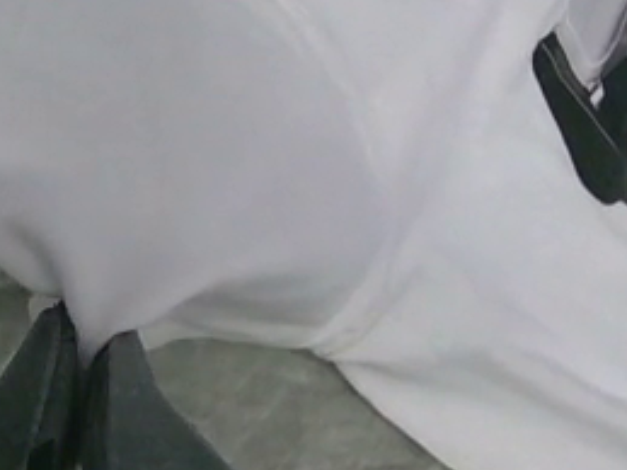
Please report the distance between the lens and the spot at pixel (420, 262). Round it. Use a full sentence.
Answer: Along the camera's viewing axis, the spot at pixel (420, 262) is 34 centimetres out.
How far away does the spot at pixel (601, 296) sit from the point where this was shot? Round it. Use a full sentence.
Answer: The z-distance from the camera to the spot at pixel (601, 296) is 40 centimetres.
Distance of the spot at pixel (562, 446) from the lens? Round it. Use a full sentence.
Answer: By my estimate, the spot at pixel (562, 446) is 40 centimetres from the camera.
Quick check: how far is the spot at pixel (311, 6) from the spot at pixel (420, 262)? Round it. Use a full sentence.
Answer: The Euclidean distance from the spot at pixel (311, 6) to the spot at pixel (420, 262) measures 10 centimetres.
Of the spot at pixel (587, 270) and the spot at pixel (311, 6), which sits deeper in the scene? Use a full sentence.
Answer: Of the two, the spot at pixel (587, 270) and the spot at pixel (311, 6), the farther is the spot at pixel (587, 270).
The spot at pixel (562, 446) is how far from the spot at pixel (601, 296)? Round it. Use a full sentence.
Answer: The vector from the spot at pixel (601, 296) to the spot at pixel (562, 446) has a length of 6 centimetres.
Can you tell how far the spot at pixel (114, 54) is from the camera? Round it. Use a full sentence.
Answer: From the viewpoint of this photo, the spot at pixel (114, 54) is 25 centimetres away.
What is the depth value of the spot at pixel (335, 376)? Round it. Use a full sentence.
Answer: By my estimate, the spot at pixel (335, 376) is 34 centimetres from the camera.
